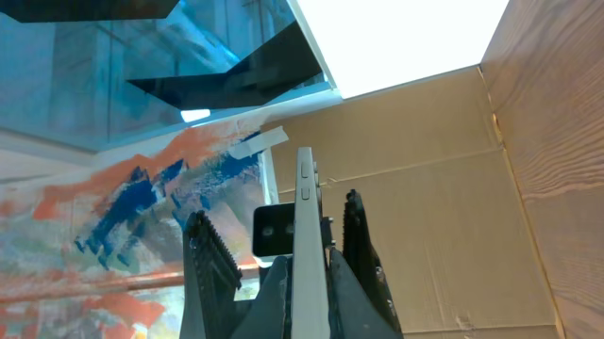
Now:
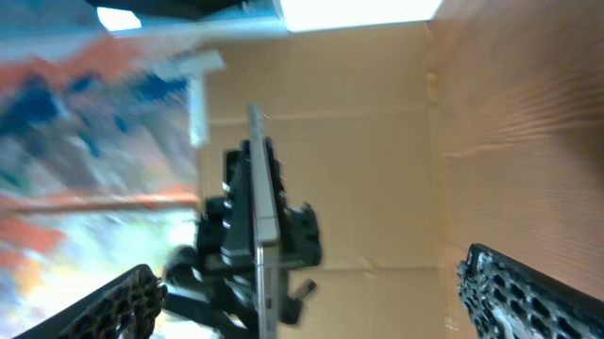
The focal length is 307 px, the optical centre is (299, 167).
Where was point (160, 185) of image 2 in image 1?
[243, 254]
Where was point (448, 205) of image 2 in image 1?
[546, 251]
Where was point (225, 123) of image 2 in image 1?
[295, 191]
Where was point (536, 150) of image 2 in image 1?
out of view
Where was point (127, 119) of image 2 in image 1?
[211, 197]
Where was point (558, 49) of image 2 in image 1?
out of view
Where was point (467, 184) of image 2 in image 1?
[563, 226]
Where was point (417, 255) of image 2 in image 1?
[521, 311]
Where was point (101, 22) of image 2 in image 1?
[186, 119]
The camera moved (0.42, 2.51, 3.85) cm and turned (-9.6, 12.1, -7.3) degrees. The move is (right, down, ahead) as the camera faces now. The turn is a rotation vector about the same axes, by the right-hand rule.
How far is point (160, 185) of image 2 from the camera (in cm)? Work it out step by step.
Same point in image 1: (243, 254)
Lens distortion: small
Without the rotation = (243, 254) rotated by (9.6, -12.1, 7.3) degrees = (167, 192)
Disparity in x = 167 - 160 = 7 px, too small to triangulate
Depth ≈ 83.2 cm
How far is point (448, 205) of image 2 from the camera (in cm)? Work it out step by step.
Same point in image 1: (546, 251)
Lens distortion: small
Without the rotation = (546, 251) rotated by (9.6, -12.1, 7.3) degrees = (440, 213)
Disparity in x = 440 - 448 = -8 px, too small to triangulate
Depth ≈ 67.4 cm
